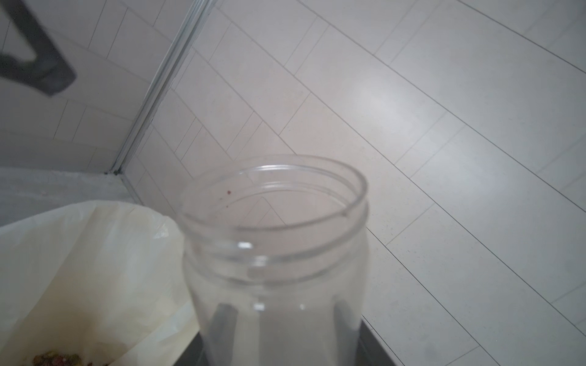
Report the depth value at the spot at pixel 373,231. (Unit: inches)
around 16.7 in
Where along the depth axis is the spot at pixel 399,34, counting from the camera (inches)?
around 15.7 in
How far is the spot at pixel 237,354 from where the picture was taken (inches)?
around 2.5 in
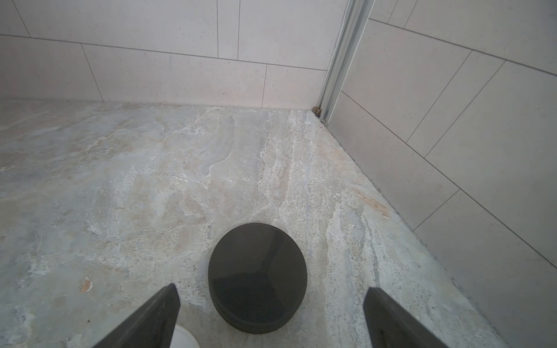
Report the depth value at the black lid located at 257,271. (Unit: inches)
around 6.6 in
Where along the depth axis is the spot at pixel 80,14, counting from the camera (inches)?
around 11.6 in
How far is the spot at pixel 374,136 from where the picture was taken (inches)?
around 14.9 in
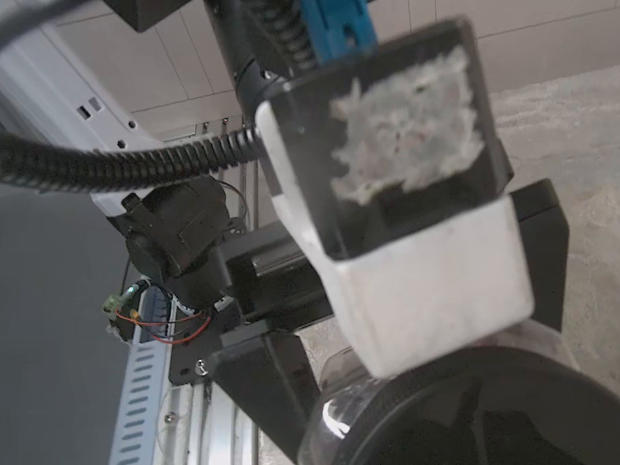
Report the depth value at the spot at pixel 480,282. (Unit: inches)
around 2.8 in
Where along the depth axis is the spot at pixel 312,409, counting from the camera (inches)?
around 6.0 in
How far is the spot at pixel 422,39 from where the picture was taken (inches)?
around 2.5 in
